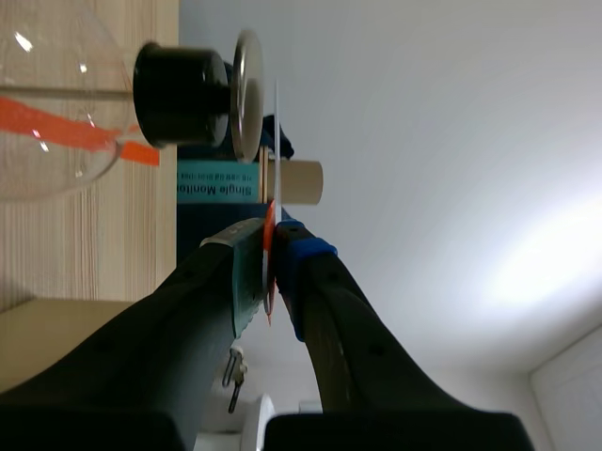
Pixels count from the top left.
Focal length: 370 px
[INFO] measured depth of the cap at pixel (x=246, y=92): 12.7 centimetres
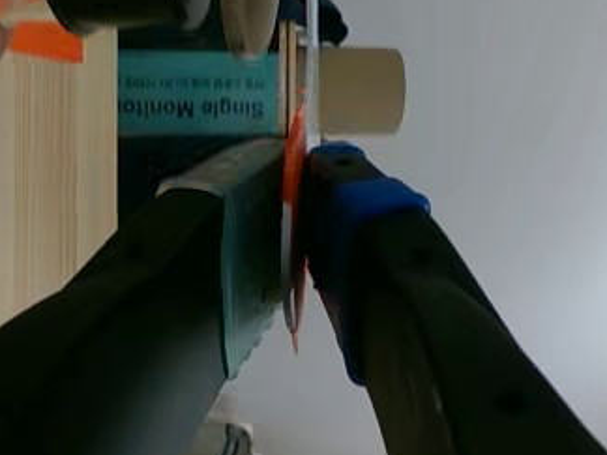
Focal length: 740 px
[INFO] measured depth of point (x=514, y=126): 121.7 centimetres
